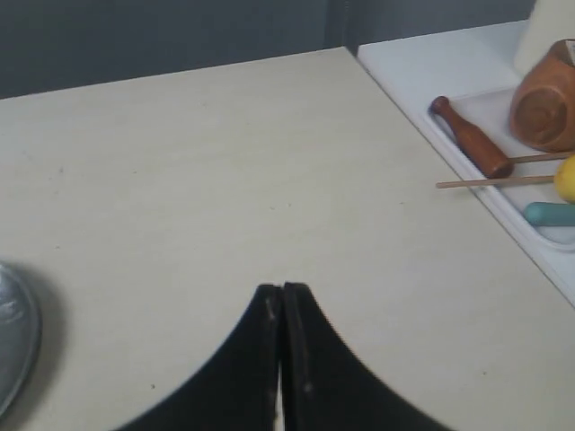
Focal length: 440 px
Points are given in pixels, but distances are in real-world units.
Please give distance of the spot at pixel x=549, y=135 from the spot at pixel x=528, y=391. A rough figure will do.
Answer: About 12in
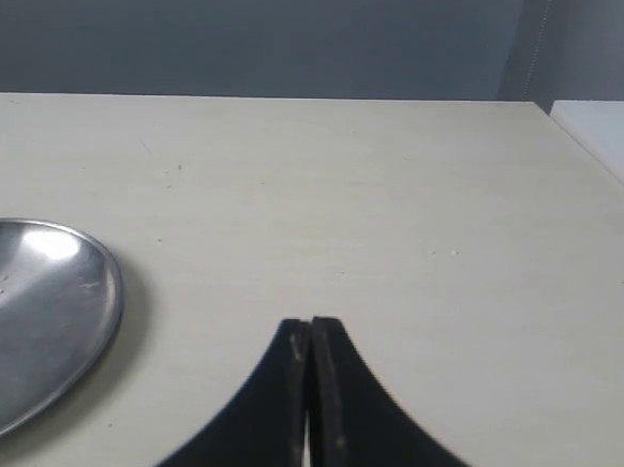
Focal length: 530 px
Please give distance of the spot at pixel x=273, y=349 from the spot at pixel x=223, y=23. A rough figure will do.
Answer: About 32in
